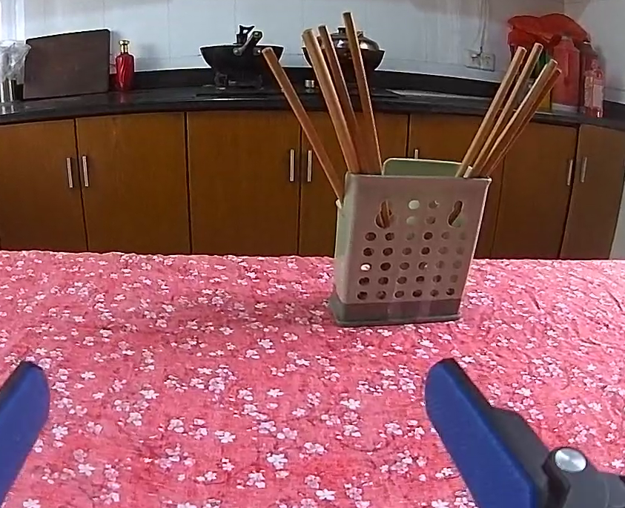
Input: the depth at pixel (262, 144)? Tell me briefly.
Output: Pixel (262, 144) lies at roughly 4.9 feet from the camera.
Input: What depth would a depth sensor at the camera report for pixel (585, 216)? Tell me briefly.
Output: Pixel (585, 216) is at a depth of 6.0 feet.
Input: Give me the depth of pixel (551, 124). Tell me briefly.
Output: The camera sees pixel (551, 124) at a depth of 5.4 feet.
Input: Does the camera see pixel (392, 196) at a greater distance than pixel (87, 15)? (Y/N)
Output: N
Input: distance pixel (392, 196) and pixel (227, 107)
Tell me briefly.
Output: From pixel (392, 196) to pixel (227, 107) it is 3.9 feet.
Input: How far is pixel (571, 436) from where the picture was taken? Tell me briefly.
Output: Pixel (571, 436) has a depth from the camera of 0.9 feet.
